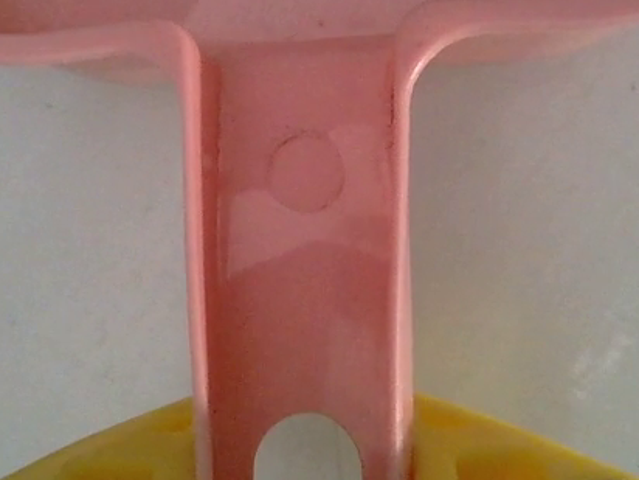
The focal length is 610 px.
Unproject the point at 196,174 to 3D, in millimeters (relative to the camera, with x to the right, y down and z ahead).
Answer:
(-14, -8, 70)

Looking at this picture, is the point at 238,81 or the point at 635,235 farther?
the point at 635,235

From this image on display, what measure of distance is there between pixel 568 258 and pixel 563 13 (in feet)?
0.16

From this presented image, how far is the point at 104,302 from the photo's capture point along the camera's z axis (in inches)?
4.62

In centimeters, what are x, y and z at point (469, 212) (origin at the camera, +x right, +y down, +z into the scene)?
(2.5, -0.5, 10.4)

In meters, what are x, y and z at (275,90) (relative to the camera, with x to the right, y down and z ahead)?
(-0.006, -0.019, 0.075)

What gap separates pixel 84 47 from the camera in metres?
0.07

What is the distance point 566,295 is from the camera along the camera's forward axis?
0.10 metres

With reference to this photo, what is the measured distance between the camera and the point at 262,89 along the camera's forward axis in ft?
0.25

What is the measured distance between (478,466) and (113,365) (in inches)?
2.89

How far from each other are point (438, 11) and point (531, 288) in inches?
2.19

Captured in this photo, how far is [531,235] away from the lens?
0.10 metres

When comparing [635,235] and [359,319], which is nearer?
[359,319]

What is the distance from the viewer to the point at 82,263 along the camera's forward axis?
11.7 cm

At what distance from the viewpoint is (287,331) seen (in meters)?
0.08

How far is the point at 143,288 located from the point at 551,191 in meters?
0.07

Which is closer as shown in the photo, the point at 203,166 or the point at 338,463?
the point at 203,166

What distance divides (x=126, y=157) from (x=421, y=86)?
0.06 meters

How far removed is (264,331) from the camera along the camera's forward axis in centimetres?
7.8

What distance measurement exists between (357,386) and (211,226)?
0.03 m

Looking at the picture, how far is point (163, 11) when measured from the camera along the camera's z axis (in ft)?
0.35
